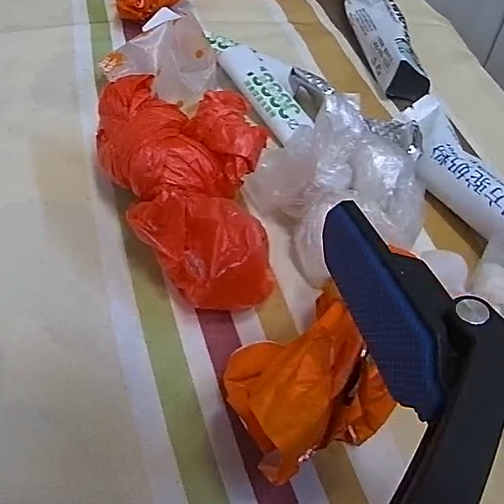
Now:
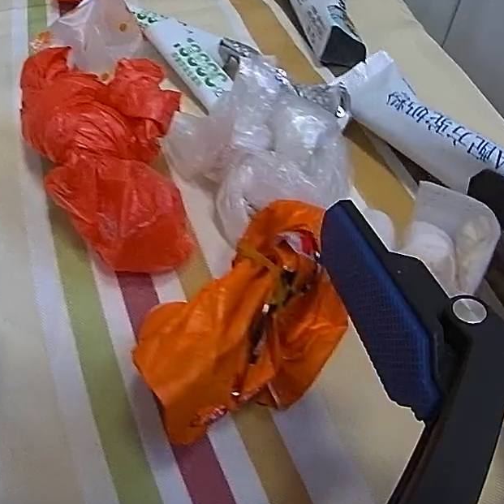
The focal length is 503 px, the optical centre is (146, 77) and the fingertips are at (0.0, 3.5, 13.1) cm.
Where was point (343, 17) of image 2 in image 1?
[410, 51]
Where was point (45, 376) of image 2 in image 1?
[124, 411]
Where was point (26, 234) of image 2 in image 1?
[101, 266]
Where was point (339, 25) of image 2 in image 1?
[407, 59]
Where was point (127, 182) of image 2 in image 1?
[218, 221]
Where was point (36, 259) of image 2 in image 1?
[112, 292]
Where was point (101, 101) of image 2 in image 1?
[188, 134]
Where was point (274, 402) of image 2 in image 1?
[350, 437]
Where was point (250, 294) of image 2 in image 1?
[352, 341]
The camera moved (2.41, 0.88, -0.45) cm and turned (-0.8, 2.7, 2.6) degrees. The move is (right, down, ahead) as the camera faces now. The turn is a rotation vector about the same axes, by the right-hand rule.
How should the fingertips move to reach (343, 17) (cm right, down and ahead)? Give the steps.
Same point in image 1: (410, 51)
Lens distortion: too large to triangulate
Estimated depth ~ 26.0 cm
Right of the camera ~ 10.8 cm
Down from the camera ~ -3.3 cm
Offset = (right, down, depth) - fingertips = (10.8, -3.3, 26.0) - (0.0, 3.5, 13.1) = (10.8, -6.8, 12.9) cm
Would closing now pinch that exact spot? no
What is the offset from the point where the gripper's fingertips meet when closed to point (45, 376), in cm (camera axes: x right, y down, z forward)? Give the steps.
Same point in image 1: (124, 411)
Lens distortion: too large to triangulate
Estimated depth ~ 13.8 cm
Right of the camera ~ -3.2 cm
Down from the camera ~ 9.6 cm
Offset = (right, down, depth) - fingertips = (-3.2, 9.6, 13.8) - (0.0, 3.5, 13.1) = (-3.2, 6.1, 0.7) cm
Would closing now pinch that exact spot? no
